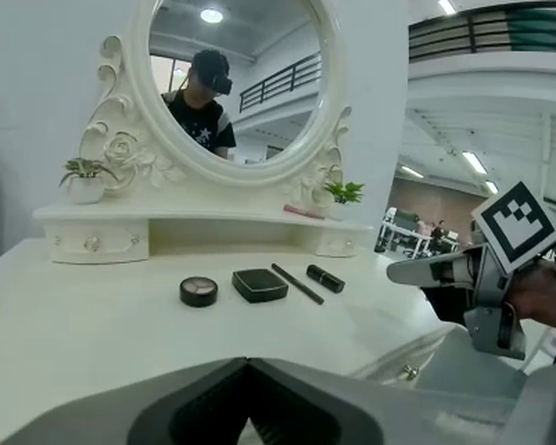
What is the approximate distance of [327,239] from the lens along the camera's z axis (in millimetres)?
517

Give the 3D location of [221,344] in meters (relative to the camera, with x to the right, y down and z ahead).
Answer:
(-0.054, 0.121, 0.180)

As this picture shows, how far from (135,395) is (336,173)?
64.7 cm

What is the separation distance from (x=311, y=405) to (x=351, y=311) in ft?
0.883

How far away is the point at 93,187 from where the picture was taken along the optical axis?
0.262m

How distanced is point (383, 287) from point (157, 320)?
42.1 cm

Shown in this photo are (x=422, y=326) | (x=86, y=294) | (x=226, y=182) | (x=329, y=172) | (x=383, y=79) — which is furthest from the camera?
(x=383, y=79)

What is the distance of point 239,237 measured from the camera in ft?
1.655

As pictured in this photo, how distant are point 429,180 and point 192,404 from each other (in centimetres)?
615.7

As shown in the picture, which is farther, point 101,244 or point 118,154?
point 118,154

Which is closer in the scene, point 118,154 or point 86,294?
point 86,294

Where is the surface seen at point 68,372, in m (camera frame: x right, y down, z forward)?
(-0.167, 0.118, 0.090)

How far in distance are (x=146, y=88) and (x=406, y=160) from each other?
550.6cm

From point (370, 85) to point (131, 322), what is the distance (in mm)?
883

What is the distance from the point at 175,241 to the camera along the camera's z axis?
0.420 meters

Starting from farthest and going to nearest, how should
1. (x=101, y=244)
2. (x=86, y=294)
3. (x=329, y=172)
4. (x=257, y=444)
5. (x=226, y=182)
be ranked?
(x=329, y=172)
(x=226, y=182)
(x=101, y=244)
(x=86, y=294)
(x=257, y=444)

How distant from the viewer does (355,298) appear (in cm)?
33.9

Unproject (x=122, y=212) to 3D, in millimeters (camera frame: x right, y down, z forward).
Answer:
(-223, -21, 255)

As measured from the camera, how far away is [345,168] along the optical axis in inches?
25.47

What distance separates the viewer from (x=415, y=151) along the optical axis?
13.804 feet

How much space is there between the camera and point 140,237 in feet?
0.962

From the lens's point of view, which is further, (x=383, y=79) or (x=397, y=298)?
(x=383, y=79)

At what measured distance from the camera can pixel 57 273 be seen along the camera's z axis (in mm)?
199
